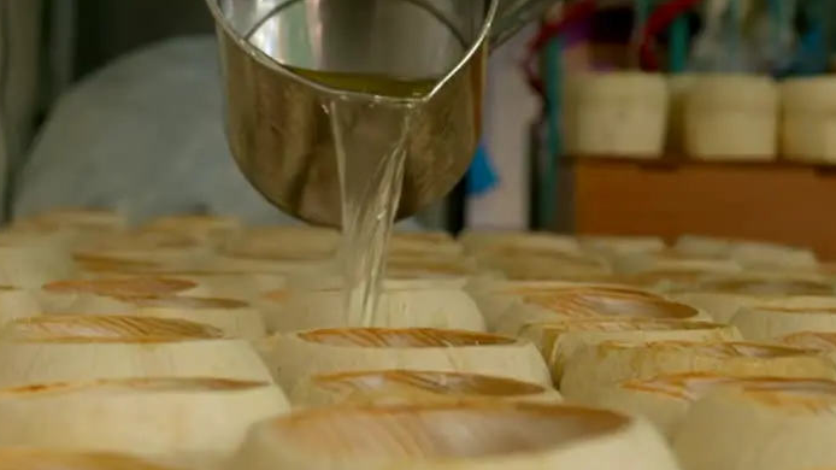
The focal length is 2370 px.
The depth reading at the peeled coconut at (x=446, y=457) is 62.7 cm.
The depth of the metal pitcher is 98.0 cm.
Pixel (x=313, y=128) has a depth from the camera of 89.3 cm.
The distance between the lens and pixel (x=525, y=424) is 63.0 cm.
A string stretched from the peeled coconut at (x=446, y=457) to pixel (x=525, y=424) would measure 2.3 cm.
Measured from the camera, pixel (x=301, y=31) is 97.2 cm away.
